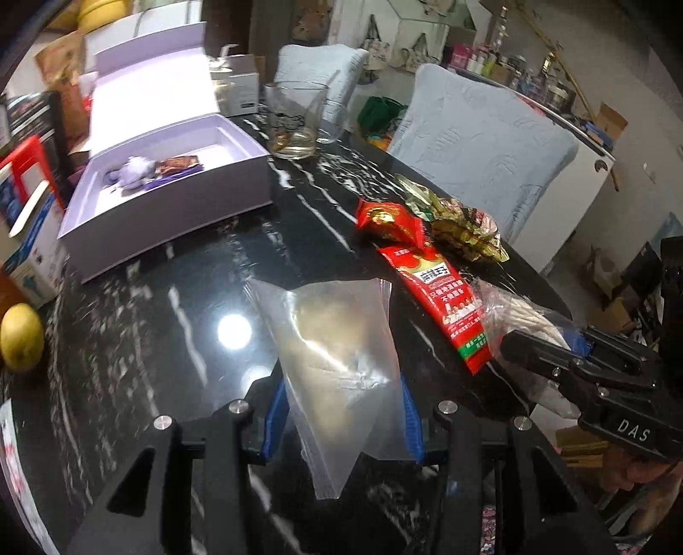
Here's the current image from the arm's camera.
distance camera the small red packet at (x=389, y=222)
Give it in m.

It's 0.227 metres away.

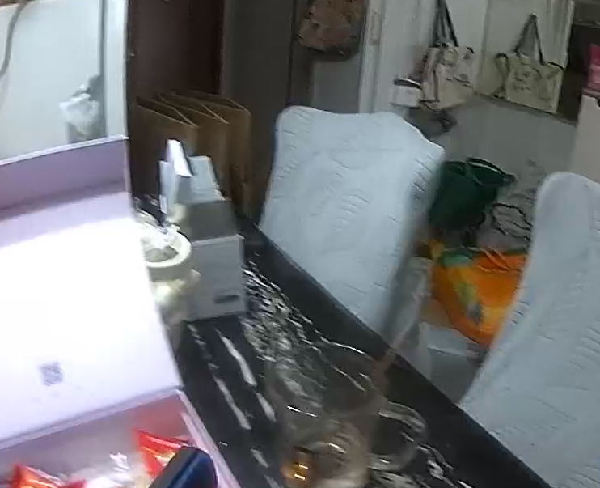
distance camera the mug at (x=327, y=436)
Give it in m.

It's 0.325 metres away.

